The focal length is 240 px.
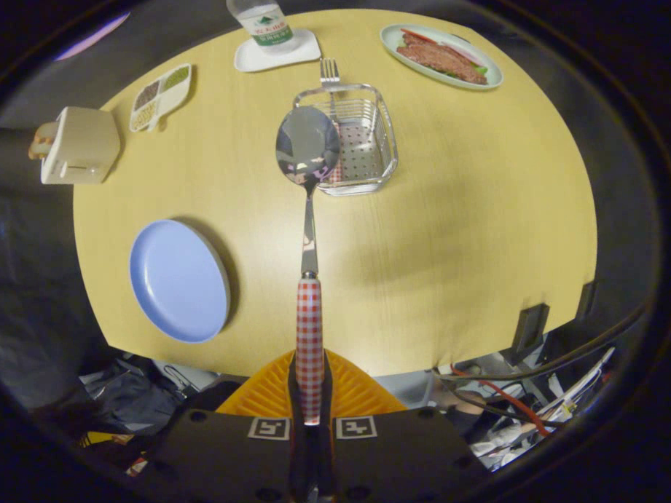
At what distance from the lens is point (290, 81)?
0.235 metres

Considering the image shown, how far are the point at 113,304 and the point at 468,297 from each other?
24.36 inches

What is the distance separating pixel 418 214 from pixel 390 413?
0.218 m

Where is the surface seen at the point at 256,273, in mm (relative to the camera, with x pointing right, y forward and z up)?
(-93, 270, -29)

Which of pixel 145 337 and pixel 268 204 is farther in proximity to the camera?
pixel 145 337

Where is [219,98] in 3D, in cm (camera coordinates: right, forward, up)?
(-16.2, 25.1, 26.4)

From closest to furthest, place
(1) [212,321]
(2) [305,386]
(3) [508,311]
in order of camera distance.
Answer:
(2) [305,386] < (3) [508,311] < (1) [212,321]

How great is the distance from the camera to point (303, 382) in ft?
0.310

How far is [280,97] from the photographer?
241 millimetres

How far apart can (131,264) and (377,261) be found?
0.358 m

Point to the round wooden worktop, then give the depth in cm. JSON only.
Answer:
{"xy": [460, 228], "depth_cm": 23.4}

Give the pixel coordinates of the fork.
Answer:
[328, 74]

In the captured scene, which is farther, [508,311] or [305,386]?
[508,311]

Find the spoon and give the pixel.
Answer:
(308,205)

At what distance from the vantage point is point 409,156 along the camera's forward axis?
9.15 inches

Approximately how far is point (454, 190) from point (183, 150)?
0.362 meters

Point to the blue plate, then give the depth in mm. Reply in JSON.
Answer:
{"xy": [178, 279], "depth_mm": 282}

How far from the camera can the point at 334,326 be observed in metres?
0.264

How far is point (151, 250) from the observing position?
27.7 cm

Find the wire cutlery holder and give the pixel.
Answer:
(360, 140)

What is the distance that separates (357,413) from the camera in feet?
0.227

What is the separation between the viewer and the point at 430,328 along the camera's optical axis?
248 millimetres

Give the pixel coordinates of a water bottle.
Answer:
(263,17)
